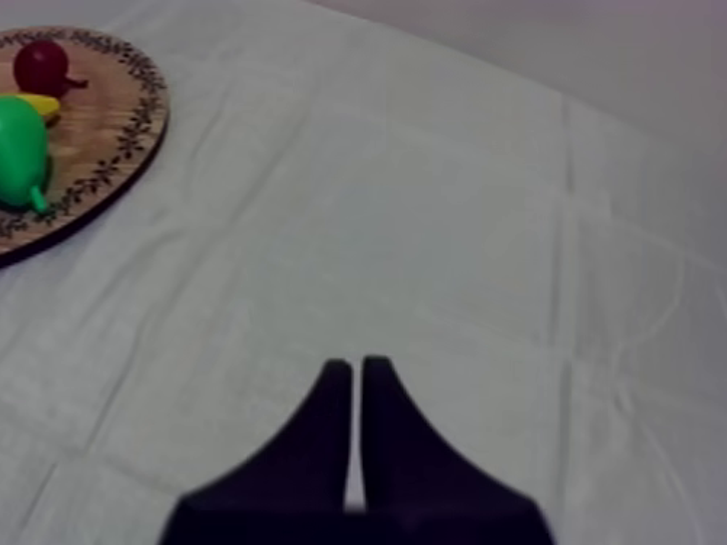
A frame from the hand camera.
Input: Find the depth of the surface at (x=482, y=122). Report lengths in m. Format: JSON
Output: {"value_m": 0.500}
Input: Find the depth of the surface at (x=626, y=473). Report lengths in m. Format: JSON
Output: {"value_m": 0.291}
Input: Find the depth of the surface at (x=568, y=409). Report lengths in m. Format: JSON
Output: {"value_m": 0.315}
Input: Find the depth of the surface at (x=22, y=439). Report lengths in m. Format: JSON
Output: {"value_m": 0.236}
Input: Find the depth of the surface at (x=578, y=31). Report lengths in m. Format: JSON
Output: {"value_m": 0.541}
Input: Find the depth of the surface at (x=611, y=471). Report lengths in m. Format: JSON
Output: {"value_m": 0.291}
